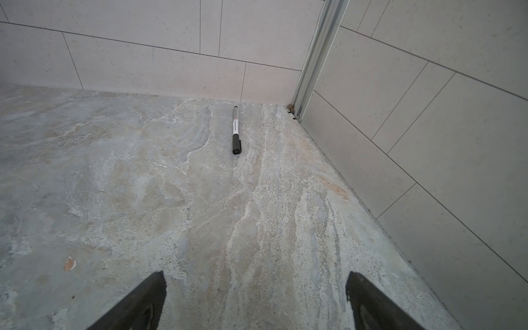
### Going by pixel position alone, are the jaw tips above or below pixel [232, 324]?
Above

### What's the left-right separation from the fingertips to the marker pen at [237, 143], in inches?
left: 1.4

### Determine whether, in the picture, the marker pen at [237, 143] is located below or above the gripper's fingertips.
Above

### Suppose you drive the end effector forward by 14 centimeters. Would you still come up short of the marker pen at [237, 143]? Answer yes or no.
Yes

